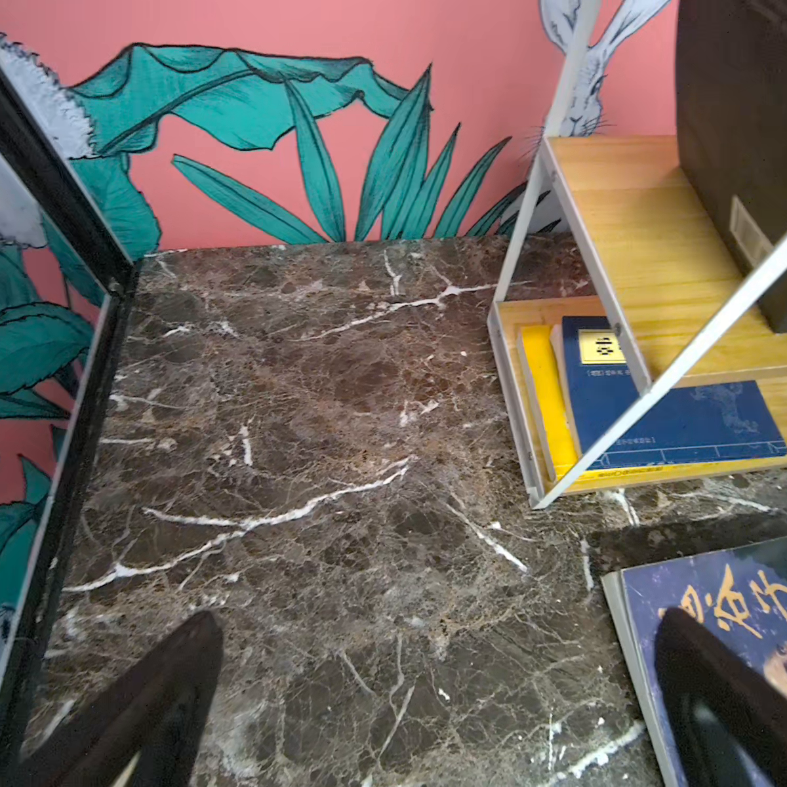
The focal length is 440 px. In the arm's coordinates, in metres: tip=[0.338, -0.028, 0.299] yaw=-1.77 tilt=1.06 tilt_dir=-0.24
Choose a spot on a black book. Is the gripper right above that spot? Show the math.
Black book: at (785, 69)
Spot straight below the gripper: (407, 680)
Error right in the image ≈ 0.141 m
Error up in the image ≈ 0.188 m
Image right, in the arm's axes = (cos(yaw), sin(yaw)) = (cos(-1.77), sin(-1.77)) = (-0.198, -0.980)
Image up, in the arm's axes = (-sin(yaw), cos(yaw)) = (0.980, -0.198)
Move = error right × image right + error up × image up = 0.141 × (-0.198, -0.980) + 0.188 × (0.980, -0.198) = (0.156, -0.175) m
New position = tip + move = (0.338, -0.028) + (0.156, -0.175) = (0.494, -0.203) m
Length of the move = √(0.156² + (-0.175)²) = 0.234 m
Lined up (within 0.02 m)? 0.234 ≥ 0.02, so no
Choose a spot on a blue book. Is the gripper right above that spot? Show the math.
Blue book: at (711, 422)
Spot straight below the gripper: (407, 680)
Error right in the image ≈ 0.259 m
Error up in the image ≈ 0.178 m
Image right, in the arm's axes = (cos(yaw), sin(yaw)) = (cos(-1.77), sin(-1.77)) = (-0.198, -0.980)
Image up, in the arm's axes = (-sin(yaw), cos(yaw)) = (0.980, -0.198)
Move = error right × image right + error up × image up = 0.259 × (-0.198, -0.980) + 0.178 × (0.980, -0.198) = (0.123, -0.289) m
New position = tip + move = (0.338, -0.028) + (0.123, -0.289) = (0.461, -0.317) m
Length of the move = √(0.123² + (-0.289)²) = 0.314 m
Lined up (within 0.02 m)? 0.314 ≥ 0.02, so no
